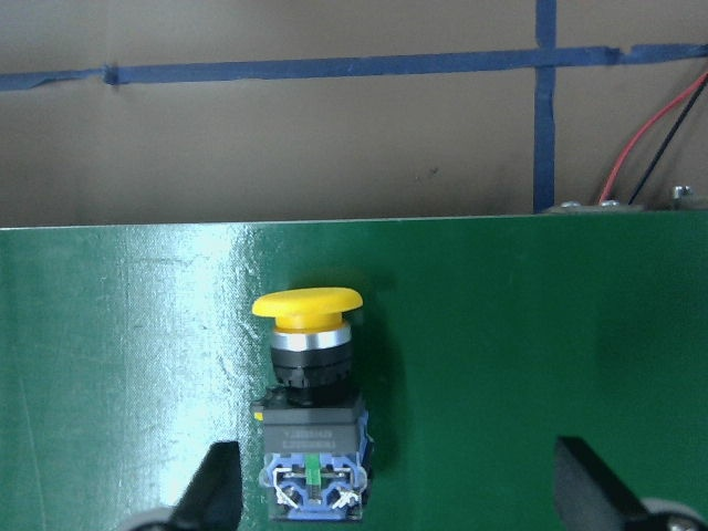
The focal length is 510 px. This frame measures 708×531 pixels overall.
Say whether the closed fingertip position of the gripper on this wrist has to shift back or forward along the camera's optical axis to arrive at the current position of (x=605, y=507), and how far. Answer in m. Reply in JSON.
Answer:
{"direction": "back", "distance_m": 0.047}

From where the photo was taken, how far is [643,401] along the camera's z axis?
0.620 ft

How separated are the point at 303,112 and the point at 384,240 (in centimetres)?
11.3

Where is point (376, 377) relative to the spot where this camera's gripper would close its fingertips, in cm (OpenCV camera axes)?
(-0.4, -1.4, 4.2)

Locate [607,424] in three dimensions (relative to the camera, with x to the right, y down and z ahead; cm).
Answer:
(9.3, 5.9, 19.0)

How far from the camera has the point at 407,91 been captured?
27.0 centimetres

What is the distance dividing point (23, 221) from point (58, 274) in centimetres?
10.6

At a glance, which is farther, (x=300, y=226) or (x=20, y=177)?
(x=20, y=177)

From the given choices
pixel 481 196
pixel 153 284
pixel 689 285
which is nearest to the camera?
pixel 689 285

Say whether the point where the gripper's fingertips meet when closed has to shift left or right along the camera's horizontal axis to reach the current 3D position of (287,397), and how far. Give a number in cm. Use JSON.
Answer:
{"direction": "left", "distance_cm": 3.6}

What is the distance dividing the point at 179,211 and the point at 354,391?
0.158 m

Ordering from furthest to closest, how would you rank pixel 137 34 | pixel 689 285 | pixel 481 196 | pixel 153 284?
pixel 137 34 > pixel 481 196 > pixel 153 284 > pixel 689 285

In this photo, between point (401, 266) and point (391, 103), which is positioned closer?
point (401, 266)

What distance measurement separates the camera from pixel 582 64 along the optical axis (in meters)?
0.260

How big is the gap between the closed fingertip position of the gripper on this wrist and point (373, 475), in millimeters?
47

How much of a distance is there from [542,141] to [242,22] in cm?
17.3

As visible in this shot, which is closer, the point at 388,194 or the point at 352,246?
the point at 352,246

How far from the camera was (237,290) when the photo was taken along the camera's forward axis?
0.208 metres

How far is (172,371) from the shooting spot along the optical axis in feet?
0.695

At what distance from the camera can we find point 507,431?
0.195 meters

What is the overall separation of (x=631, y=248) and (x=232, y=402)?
0.164 metres

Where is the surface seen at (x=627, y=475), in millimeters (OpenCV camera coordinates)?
(100, 77, 189)

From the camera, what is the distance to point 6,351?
0.221 m

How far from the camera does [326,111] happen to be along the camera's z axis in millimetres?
276

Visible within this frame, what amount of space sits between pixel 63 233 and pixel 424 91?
185 millimetres

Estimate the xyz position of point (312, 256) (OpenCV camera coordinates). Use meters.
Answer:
(-0.017, -0.004, 0.204)

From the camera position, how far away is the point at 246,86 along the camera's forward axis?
0.923 feet
